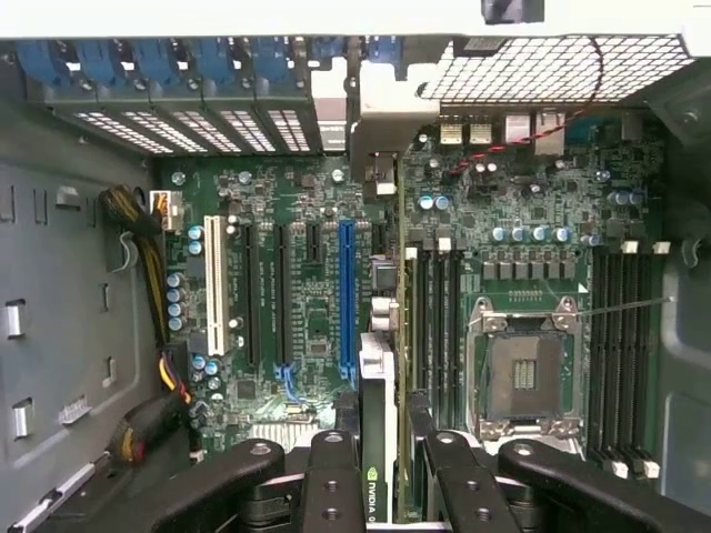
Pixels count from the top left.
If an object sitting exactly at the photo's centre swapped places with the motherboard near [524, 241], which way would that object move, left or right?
right
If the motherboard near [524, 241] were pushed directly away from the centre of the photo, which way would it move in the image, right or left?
right
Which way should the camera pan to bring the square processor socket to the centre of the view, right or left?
right
